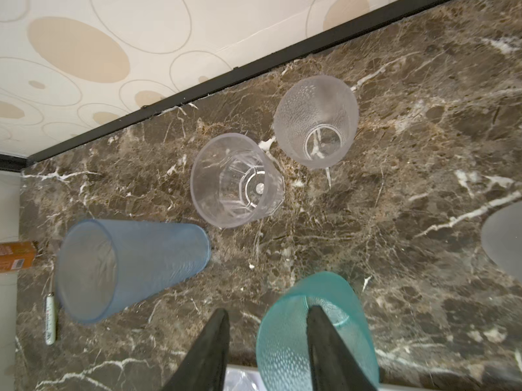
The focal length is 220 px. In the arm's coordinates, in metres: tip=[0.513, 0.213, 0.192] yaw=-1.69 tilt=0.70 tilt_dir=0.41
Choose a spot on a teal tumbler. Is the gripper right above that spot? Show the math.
Teal tumbler: pixel (324, 289)
Where the gripper would land: (324, 258)
Error right in the image ≈ 0.014 m
Error up in the image ≈ -0.006 m
Image right, in the arm's axes = (cos(yaw), sin(yaw)) = (cos(-1.69), sin(-1.69)) = (-0.119, -0.993)
Image up, in the arm's axes = (-sin(yaw), cos(yaw)) = (0.993, -0.119)
Move = error right · image right + error up · image up = 0.014 · (-0.119, -0.993) + (-0.006) · (0.993, -0.119) = (-0.008, -0.013) m
Target = tip + move = (0.513, 0.213) + (-0.008, -0.013) = (0.505, 0.200) m
Length of the move = √((-0.008)² + (-0.013)²) = 0.015 m
Lined up (within 0.02 m)? 0.015 < 0.02, so yes
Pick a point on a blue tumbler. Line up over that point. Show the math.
Blue tumbler: pixel (121, 259)
Where the gripper would land: (324, 258)
Error right in the image ≈ -0.144 m
Error up in the image ≈ 0.010 m
Image right, in the arm's axes = (cos(yaw), sin(yaw)) = (cos(-1.69), sin(-1.69)) = (-0.119, -0.993)
Image up, in the arm's axes = (-sin(yaw), cos(yaw)) = (0.993, -0.119)
Move = error right · image right + error up · image up = -0.144 · (-0.119, -0.993) + 0.010 · (0.993, -0.119) = (0.027, 0.142) m
Target = tip + move = (0.513, 0.213) + (0.027, 0.142) = (0.540, 0.355) m
Length of the move = √(0.027² + 0.142²) = 0.145 m
Already lined up (within 0.02 m)? 0.145 ≥ 0.02, so no
